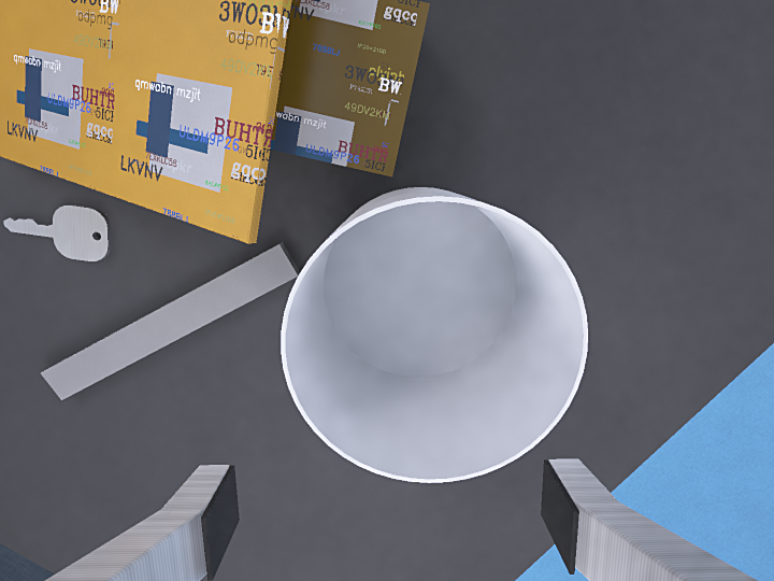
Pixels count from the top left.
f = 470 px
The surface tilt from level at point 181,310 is 0 deg.
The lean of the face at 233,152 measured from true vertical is 64 deg.
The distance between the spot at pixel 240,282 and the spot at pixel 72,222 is 82 mm.
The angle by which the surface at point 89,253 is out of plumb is 90 deg.
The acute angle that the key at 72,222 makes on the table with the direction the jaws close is 9 deg.
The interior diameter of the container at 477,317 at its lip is 95 mm.
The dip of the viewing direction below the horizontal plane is 74 deg.
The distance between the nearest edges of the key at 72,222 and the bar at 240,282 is 33 mm.
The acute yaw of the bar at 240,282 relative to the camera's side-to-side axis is 28 deg.
